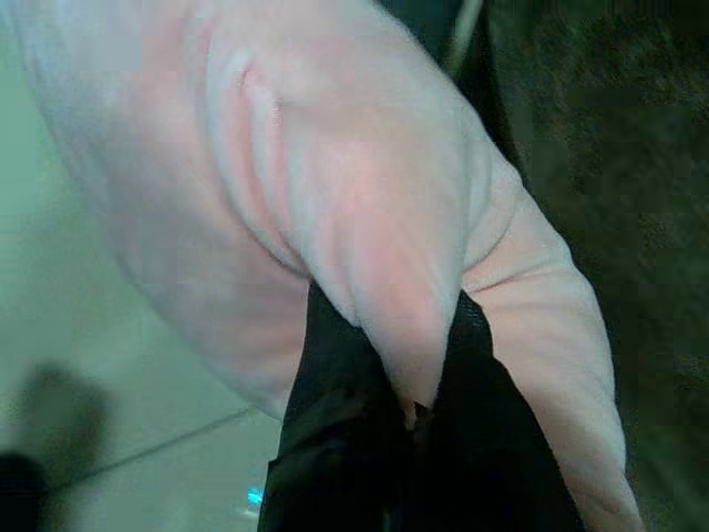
Seen from the camera, point (542, 274) lies further off than point (437, 195) by about five centimetres.
Looking through the camera, point (586, 476) is about nine centimetres away.
A string stretched from point (238, 193) to point (168, 115) would measure three centimetres.
From the viewpoint of this photo, point (168, 115) is ten centimetres away.
